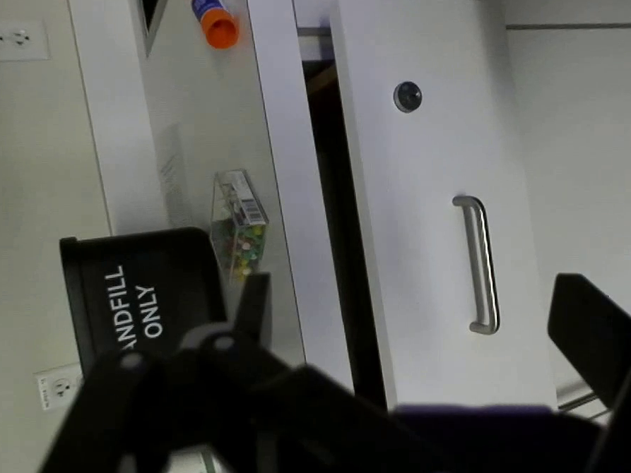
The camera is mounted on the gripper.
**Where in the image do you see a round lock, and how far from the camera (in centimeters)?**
(408, 97), 40.9 cm

